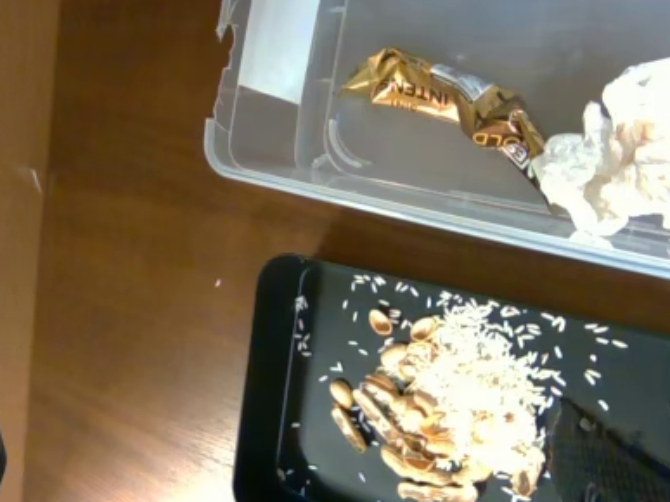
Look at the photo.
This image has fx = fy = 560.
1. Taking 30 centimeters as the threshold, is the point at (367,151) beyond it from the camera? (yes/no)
yes
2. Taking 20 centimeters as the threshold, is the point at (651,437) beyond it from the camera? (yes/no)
yes
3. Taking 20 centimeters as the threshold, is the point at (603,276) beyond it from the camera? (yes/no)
yes
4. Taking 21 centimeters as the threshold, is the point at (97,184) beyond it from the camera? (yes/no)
yes
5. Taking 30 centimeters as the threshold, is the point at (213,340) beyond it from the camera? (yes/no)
yes
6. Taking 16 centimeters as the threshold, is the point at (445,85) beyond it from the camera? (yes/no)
yes
